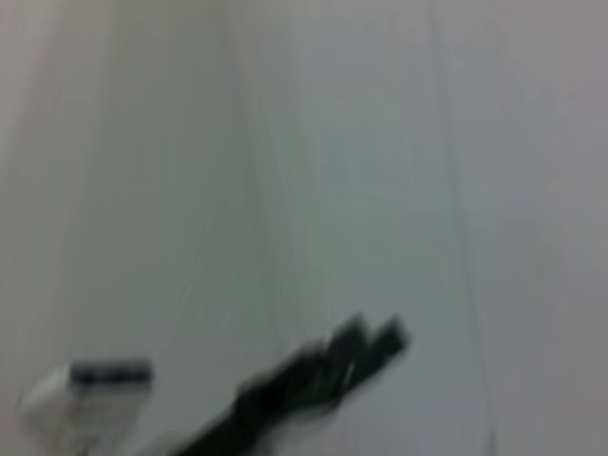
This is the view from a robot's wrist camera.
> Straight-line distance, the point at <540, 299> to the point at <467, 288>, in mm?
51
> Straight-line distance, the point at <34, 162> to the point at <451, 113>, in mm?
357
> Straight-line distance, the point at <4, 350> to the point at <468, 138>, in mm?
439
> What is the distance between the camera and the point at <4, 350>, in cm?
68.7
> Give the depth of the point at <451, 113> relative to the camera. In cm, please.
52.2
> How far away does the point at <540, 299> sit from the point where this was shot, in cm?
49.8
